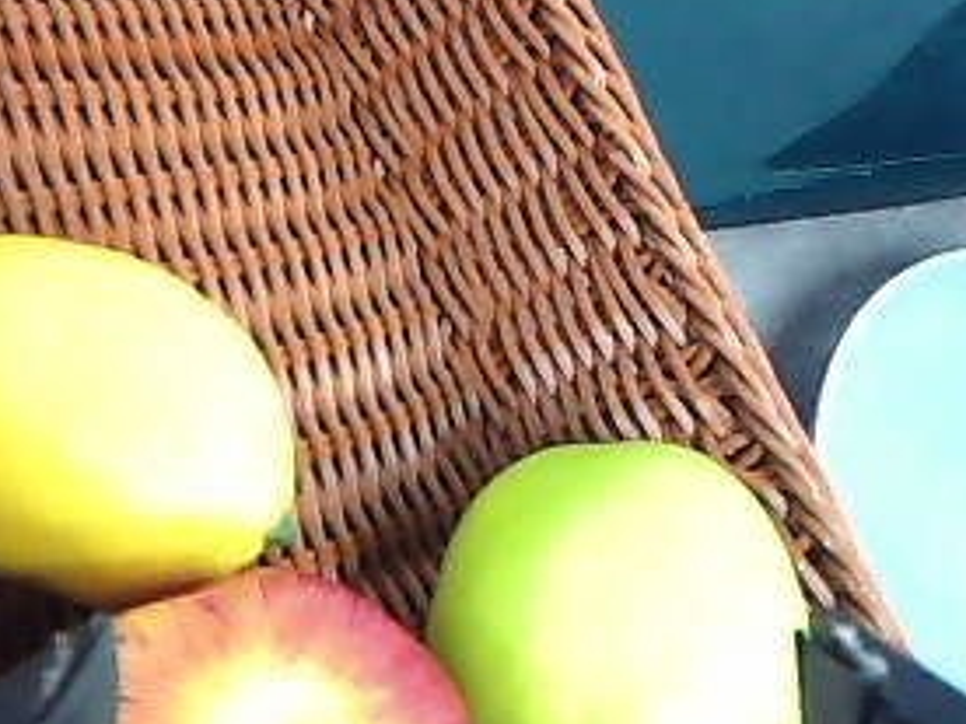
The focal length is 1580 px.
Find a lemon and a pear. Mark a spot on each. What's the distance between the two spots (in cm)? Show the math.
Lemon: at (78, 417), depth ≈ 25.2 cm
Pear: at (631, 655), depth ≈ 25.7 cm
Difference across the image ≈ 9.6 cm
Depth difference = 25.7 − 25.2 = 0.5 cm
Distance = √(difference across the image² + depth difference²) = √(9.6² + 0.5²) = 9.6 cm
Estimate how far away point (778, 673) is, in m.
0.27
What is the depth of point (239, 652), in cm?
23.3
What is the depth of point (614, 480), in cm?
28.1
